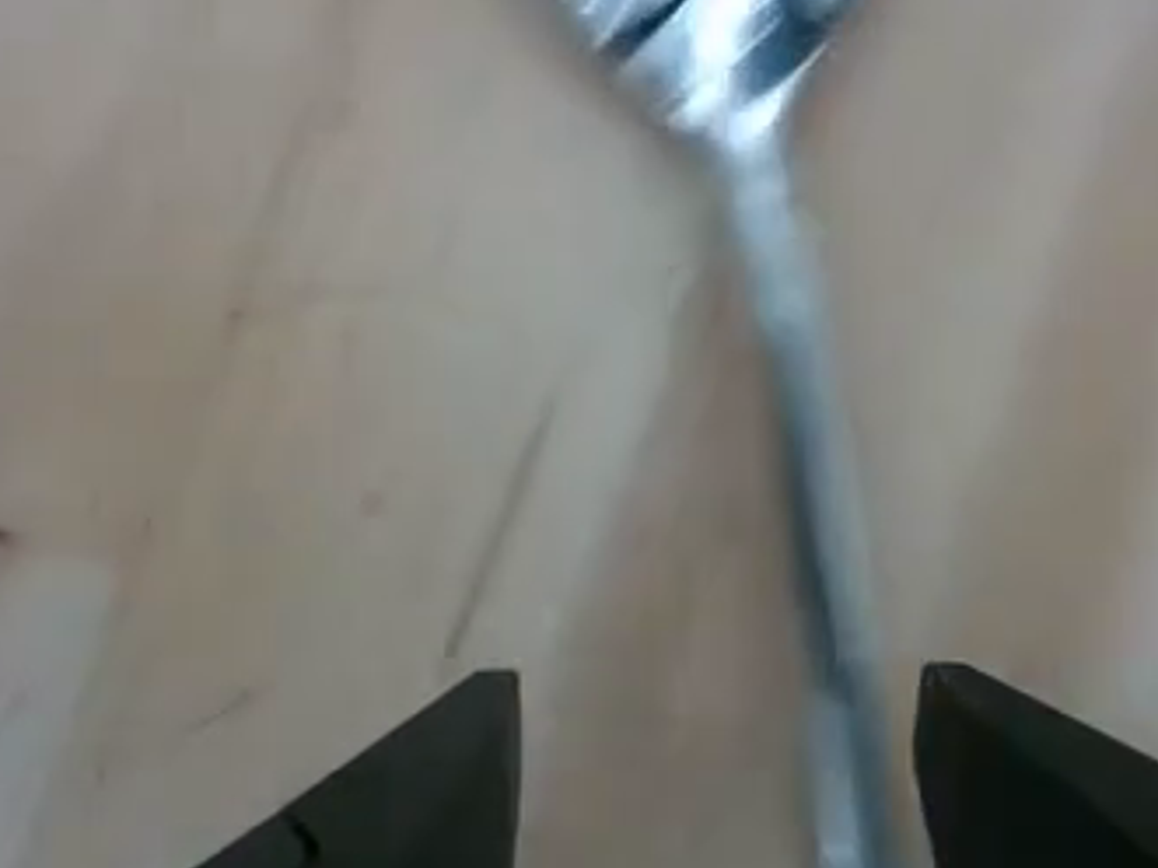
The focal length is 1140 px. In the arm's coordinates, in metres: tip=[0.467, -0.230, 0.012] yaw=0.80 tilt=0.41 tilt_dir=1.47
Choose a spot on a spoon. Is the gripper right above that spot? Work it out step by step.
Spoon: at (799, 369)
Going straight down, the gripper lands at: (653, 666)
Offset right in the picture ≈ 0.018 m
Offset up in the picture ≈ 0.033 m
Picture right, in the arm's axes = (cos(yaw), sin(yaw)) = (cos(0.80), sin(0.80)) = (0.697, 0.717)
Picture up, in the arm's axes = (-sin(yaw), cos(yaw)) = (-0.717, 0.697)
Move = offset right * picture right + offset up * picture up = 0.018 * (0.697, 0.717) + 0.033 * (-0.717, 0.697) = (-0.011, 0.036) m
Goal = tip + move = (0.467, -0.230) + (-0.011, 0.036) = (0.456, -0.194) m
Distance to move = sqrt((-0.011)^2 + 0.036^2) = 0.038 m
Lined up (within 0.02 m)? 0.038 >= 0.02, so no
